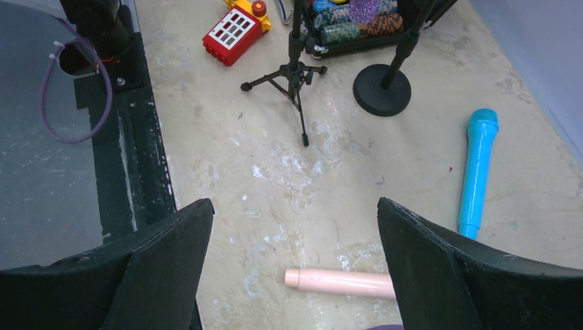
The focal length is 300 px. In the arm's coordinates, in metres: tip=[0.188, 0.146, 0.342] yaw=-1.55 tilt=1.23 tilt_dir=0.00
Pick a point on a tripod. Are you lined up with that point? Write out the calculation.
Tripod: at (296, 71)
Spot straight below the gripper: (284, 274)
Gap right in the image ≈ 0.014 m
Gap up in the image ≈ 0.287 m
Image right, in the arm's axes = (cos(yaw), sin(yaw)) = (cos(-1.55), sin(-1.55)) = (0.021, -1.000)
Image up, in the arm's axes = (-sin(yaw), cos(yaw)) = (1.000, 0.021)
Move = gap right × image right + gap up × image up = 0.014 × (0.021, -1.000) + 0.287 × (1.000, 0.021) = (0.287, -0.008) m
Target = tip + move = (0.188, 0.146) + (0.287, -0.008) = (0.475, 0.138) m
Length of the move = √(0.287² + (-0.008)²) = 0.287 m
Lined up (within 0.02 m)? 0.287 ≥ 0.02, so no
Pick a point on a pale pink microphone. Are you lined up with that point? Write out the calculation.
Pale pink microphone: at (365, 284)
Spot straight below the gripper: (284, 274)
Gap right in the image ≈ 0.115 m
Gap up in the image ≈ -0.016 m
Image right, in the arm's axes = (cos(yaw), sin(yaw)) = (cos(-1.55), sin(-1.55)) = (0.021, -1.000)
Image up, in the arm's axes = (-sin(yaw), cos(yaw)) = (1.000, 0.021)
Move = gap right × image right + gap up × image up = 0.115 × (0.021, -1.000) + (-0.016) × (1.000, 0.021) = (-0.014, -0.115) m
Target = tip + move = (0.188, 0.146) + (-0.014, -0.115) = (0.174, 0.031) m
Length of the move = √((-0.014)² + (-0.115)²) = 0.116 m
Lined up (within 0.02 m)? 0.116 ≥ 0.02, so no
